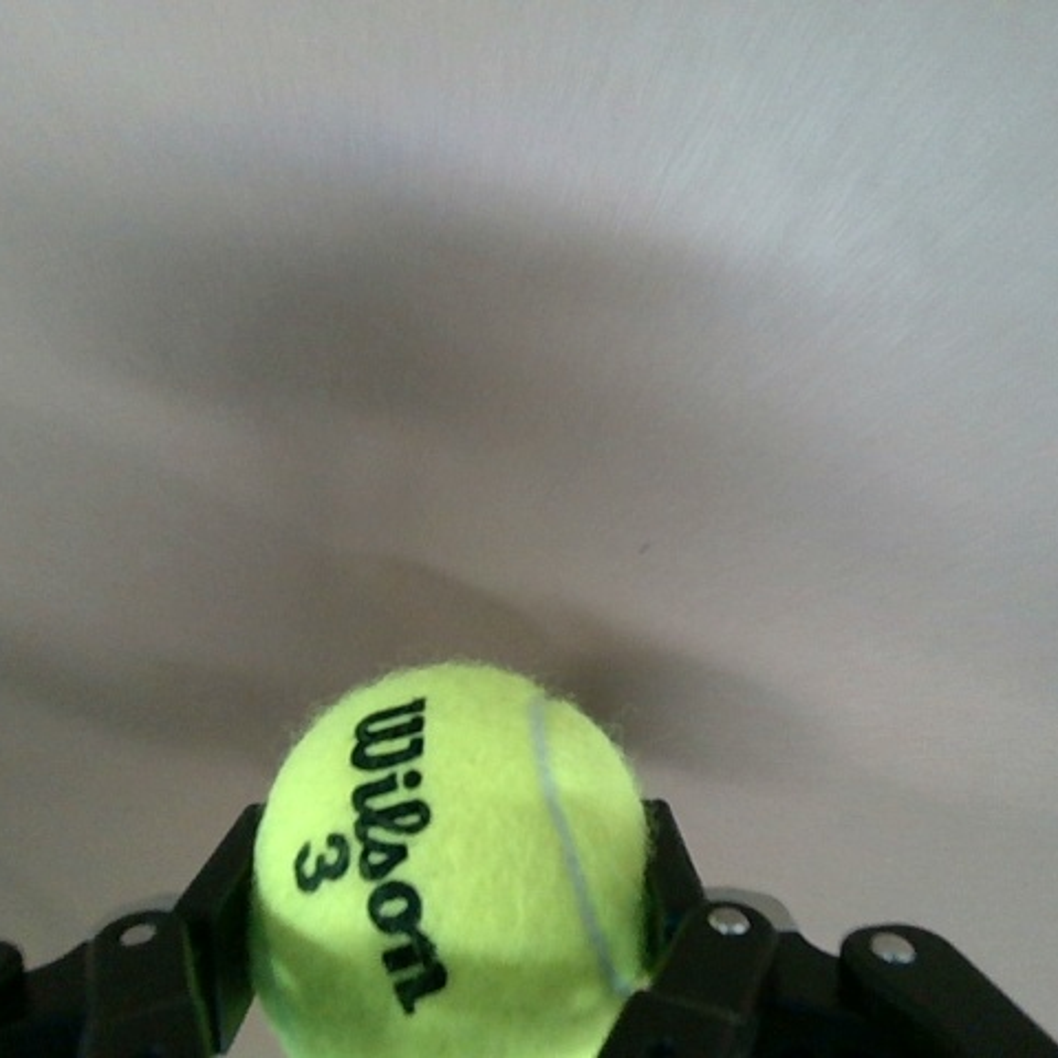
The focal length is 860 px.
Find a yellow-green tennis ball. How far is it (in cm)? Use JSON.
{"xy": [452, 838], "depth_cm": 11.0}
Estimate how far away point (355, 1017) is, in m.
0.107
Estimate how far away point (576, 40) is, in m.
0.145
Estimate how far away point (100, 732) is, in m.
0.203
